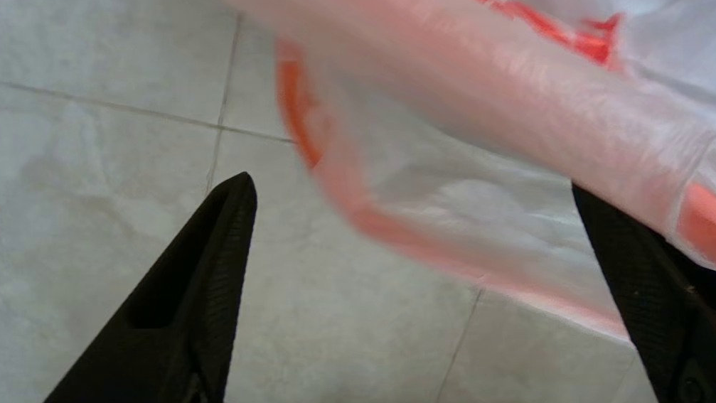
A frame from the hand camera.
Question: What's the camera's distance to pixel (566, 364)? Use mm. Just the number.
Answer: 605

Question: Estimate depth: pixel (544, 350). Use mm. Just the number.
Answer: 584

Question: Distance of pixel (308, 229) from the lens? Use mm. Just the number.
Answer: 440

Question: Need the farther of pixel (266, 369) and pixel (94, 41) from the camera.
Answer: pixel (266, 369)

Question: What distance separates pixel (226, 165) from the camera? Use mm. Just the number.
Answer: 399

Question: Depth estimate for pixel (20, 224), please. Use mm. Just the number.
Answer: 378

Question: how far between pixel (308, 229) and pixel (266, 369)
Use mm. Just the number.
Answer: 163

Question: Could you work out the distance between pixel (544, 350) and pixel (226, 165)? Use mm. Just the number.
Answer: 453

